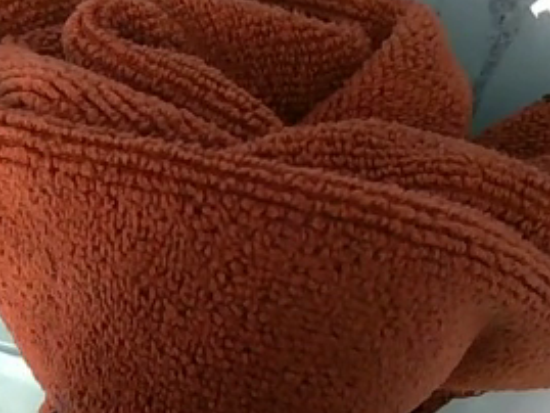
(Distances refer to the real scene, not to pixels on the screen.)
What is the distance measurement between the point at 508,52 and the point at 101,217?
0.078 m

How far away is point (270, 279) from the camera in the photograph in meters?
0.089

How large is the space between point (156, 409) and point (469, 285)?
0.040 m

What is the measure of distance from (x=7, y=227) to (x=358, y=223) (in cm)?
4.1

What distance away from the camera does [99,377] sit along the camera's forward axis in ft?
0.307

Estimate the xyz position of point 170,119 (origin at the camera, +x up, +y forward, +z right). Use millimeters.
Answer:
(10, 96, -12)

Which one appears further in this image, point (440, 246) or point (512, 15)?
point (512, 15)

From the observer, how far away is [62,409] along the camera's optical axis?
9.8 centimetres

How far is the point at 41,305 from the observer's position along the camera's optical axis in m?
0.094

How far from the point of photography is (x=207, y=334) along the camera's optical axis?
90 mm

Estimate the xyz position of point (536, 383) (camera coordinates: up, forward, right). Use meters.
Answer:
(-0.027, 0.121, 0.039)

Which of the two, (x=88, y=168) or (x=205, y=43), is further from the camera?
(x=205, y=43)

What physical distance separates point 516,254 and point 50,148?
56 millimetres

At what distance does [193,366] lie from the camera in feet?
0.300

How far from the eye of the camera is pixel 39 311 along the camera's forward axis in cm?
9.4

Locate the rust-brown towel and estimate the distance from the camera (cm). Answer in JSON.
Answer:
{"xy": [252, 246], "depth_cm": 8.8}

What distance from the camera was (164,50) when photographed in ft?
0.368
